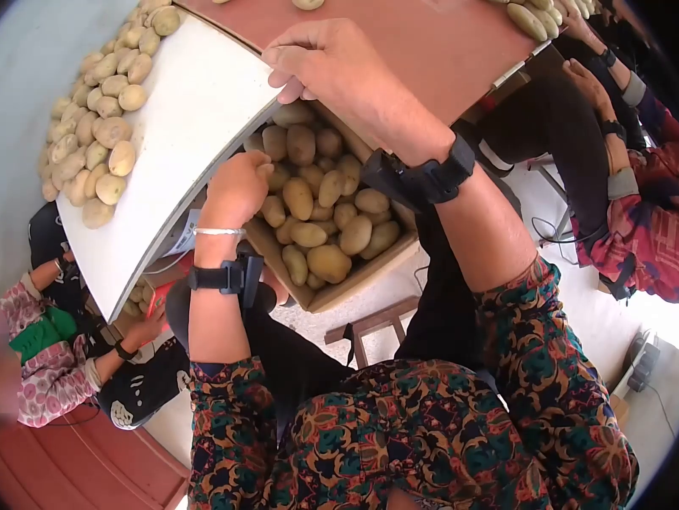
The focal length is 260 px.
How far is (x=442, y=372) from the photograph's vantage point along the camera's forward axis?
0.249 metres

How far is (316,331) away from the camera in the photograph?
2.500 ft

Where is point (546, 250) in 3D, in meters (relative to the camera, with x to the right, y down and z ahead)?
(0.693, -0.017, 0.666)

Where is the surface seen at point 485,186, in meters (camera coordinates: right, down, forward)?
(0.113, -0.052, 0.172)

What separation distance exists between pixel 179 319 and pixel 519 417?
0.394 metres

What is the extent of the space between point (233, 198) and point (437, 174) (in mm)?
201

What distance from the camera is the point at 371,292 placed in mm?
736

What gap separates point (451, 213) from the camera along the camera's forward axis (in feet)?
0.643

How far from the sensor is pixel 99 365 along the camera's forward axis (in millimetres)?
405

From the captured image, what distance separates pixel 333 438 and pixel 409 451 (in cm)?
7.4

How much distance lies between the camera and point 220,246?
241 mm

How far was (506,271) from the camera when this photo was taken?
189 mm

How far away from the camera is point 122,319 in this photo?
1.824 feet

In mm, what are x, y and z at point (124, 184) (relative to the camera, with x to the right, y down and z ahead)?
(-367, -125, 324)

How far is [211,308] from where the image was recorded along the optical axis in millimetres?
242

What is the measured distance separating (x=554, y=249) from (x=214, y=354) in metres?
0.973

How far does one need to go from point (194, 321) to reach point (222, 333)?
0.036 m
